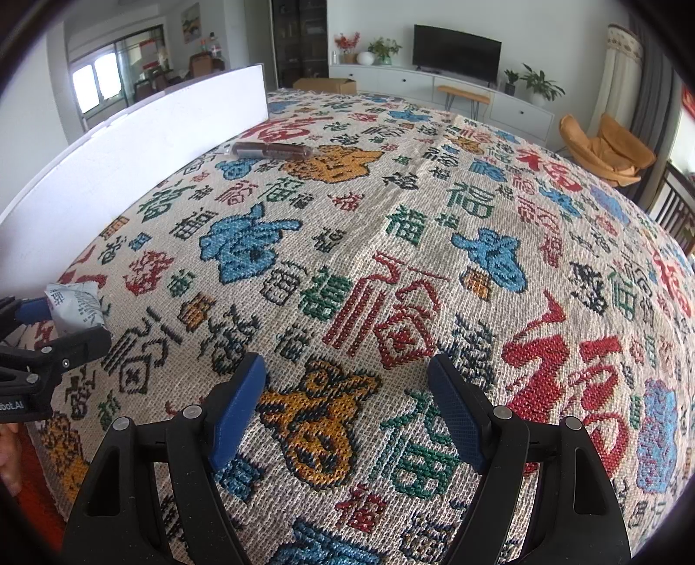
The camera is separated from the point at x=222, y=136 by 300 millimeters.
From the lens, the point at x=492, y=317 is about 134 millimeters away.
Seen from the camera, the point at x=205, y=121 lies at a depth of 264 millimeters.
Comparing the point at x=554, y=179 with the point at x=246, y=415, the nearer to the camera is the point at x=246, y=415.
